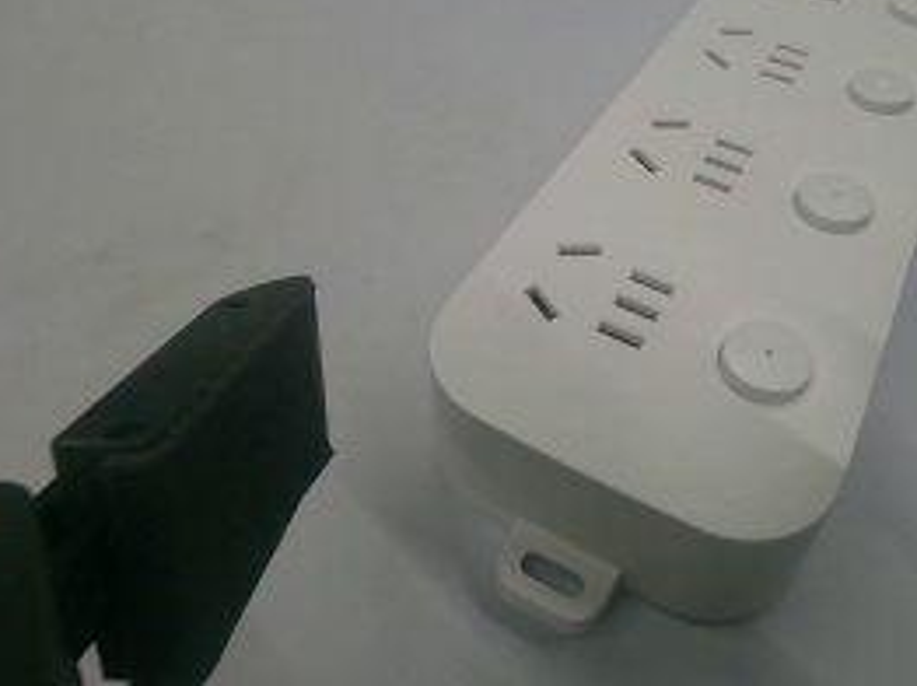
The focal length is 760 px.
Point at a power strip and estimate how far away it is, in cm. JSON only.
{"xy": [659, 337], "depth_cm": 12.2}
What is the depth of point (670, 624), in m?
0.123
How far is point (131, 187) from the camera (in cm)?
18.6
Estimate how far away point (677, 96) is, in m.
0.166
